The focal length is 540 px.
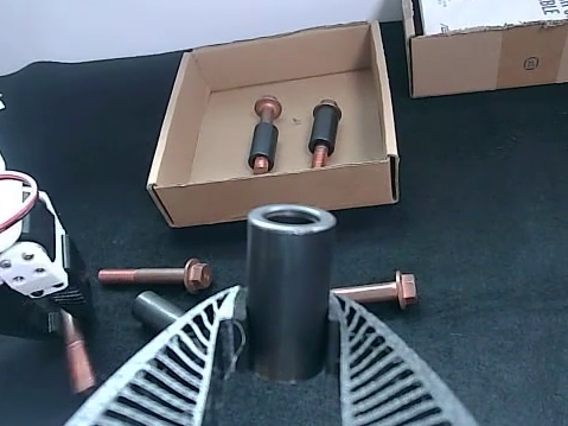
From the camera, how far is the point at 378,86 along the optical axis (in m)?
0.366

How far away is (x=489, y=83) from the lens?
0.389m

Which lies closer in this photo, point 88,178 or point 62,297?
point 62,297

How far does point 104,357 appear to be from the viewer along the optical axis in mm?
312

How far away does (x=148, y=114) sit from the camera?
45.9cm

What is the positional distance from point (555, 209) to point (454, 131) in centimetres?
9.2

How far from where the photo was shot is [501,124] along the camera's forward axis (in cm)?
37.2

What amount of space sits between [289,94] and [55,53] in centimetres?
24.9

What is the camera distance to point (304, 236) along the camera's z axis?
0.379 feet

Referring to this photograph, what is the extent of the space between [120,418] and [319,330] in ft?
0.161

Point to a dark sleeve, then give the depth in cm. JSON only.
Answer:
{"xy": [292, 293], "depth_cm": 11.9}

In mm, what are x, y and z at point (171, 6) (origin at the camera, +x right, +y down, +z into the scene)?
(-100, -183, 485)

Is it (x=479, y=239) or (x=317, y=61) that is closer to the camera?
(x=479, y=239)

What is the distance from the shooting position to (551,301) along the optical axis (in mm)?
276

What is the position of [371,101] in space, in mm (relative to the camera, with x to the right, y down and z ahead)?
(66, -84, 408)

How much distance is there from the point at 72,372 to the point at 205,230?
11.7cm

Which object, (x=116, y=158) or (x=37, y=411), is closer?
(x=37, y=411)

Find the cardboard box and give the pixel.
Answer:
(275, 198)

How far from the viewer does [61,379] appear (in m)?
0.311
